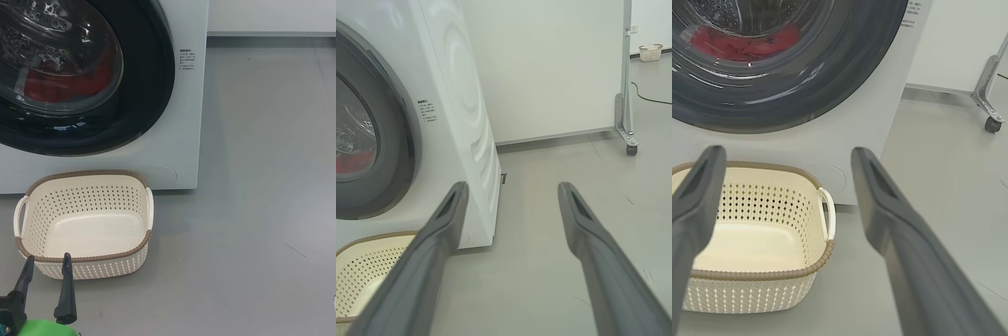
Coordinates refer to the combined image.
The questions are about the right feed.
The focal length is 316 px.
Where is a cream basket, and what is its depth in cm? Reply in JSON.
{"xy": [762, 291], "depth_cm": 43.8}
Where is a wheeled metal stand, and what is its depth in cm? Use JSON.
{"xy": [990, 122], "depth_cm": 115.1}
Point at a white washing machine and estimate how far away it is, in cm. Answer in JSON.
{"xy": [901, 63], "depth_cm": 51.4}
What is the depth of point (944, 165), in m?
0.941
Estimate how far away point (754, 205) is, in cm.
64.0
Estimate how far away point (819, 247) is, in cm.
51.3
